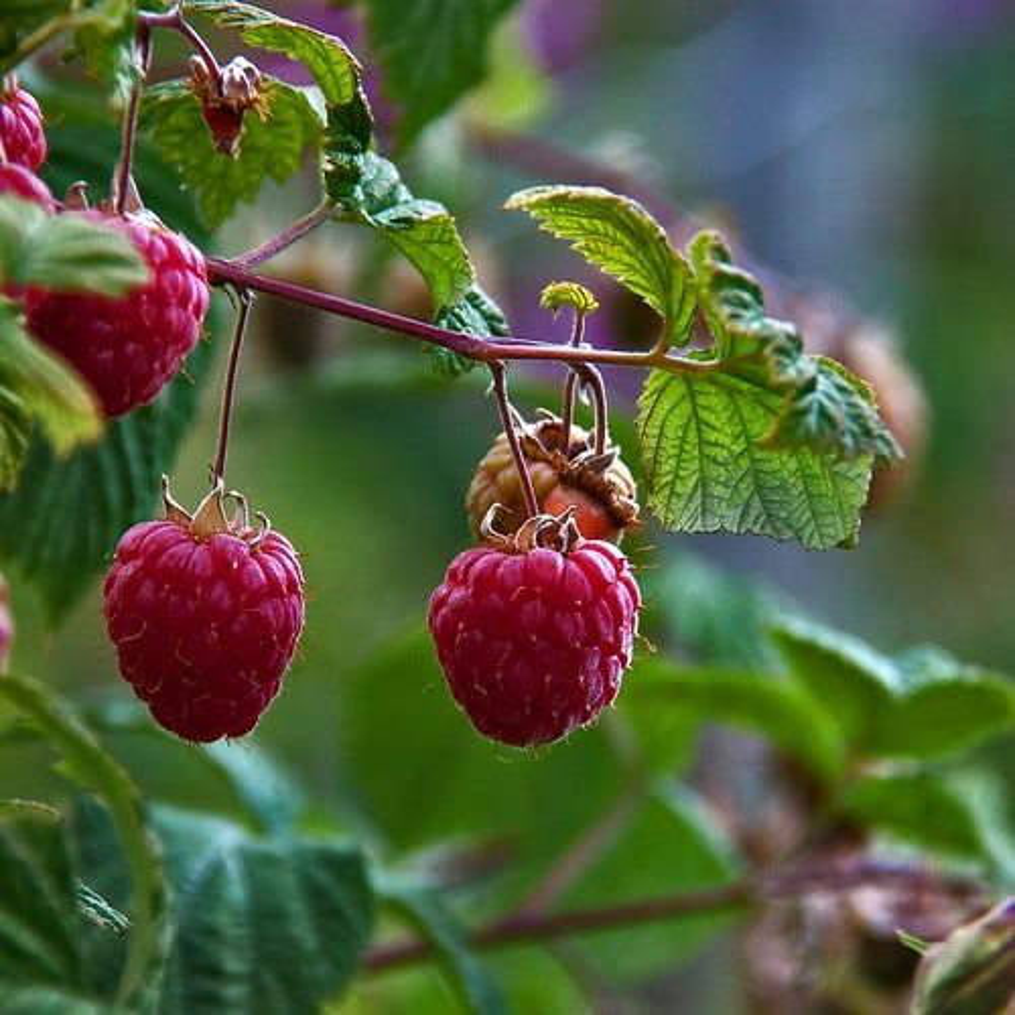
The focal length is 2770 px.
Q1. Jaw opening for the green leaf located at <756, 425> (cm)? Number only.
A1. 2.2

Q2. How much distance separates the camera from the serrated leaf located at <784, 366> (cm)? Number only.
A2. 24.5

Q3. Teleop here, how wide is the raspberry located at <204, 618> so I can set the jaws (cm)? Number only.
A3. 1.8

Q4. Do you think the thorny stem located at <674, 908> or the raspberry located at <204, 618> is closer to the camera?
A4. raspberry

